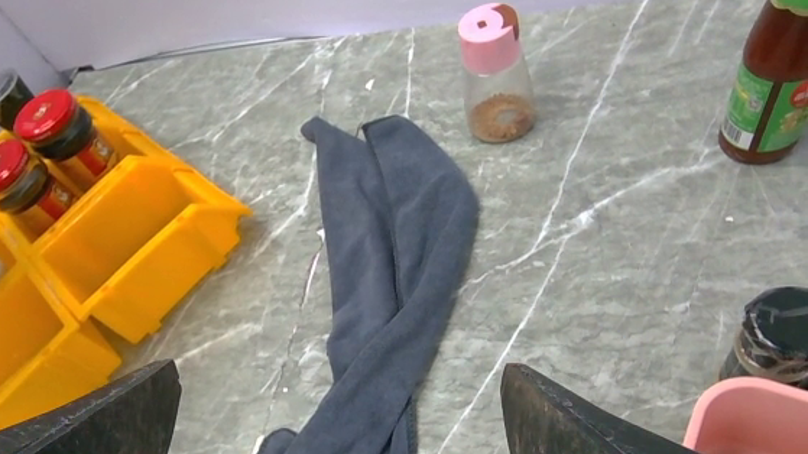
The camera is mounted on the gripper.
- the pink-capped shaker measured width: 5.2 centimeters
- the pink-capped shaker length: 11.5 centimeters
